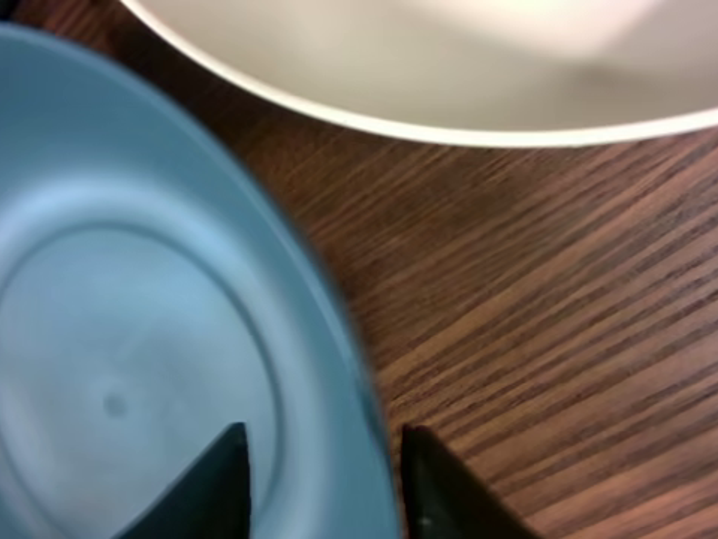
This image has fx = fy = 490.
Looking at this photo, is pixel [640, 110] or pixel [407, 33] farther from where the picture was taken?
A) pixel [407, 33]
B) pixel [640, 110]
A
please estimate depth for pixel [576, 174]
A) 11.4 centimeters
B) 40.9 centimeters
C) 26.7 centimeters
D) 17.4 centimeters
A
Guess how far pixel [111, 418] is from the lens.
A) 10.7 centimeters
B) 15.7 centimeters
B
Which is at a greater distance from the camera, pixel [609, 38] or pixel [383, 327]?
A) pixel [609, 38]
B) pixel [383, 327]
B
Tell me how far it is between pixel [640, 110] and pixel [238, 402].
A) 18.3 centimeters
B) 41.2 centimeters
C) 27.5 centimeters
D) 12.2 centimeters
D
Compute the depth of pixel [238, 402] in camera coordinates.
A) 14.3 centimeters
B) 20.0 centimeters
A
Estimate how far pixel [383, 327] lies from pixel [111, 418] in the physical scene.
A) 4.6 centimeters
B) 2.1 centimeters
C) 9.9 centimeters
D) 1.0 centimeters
C
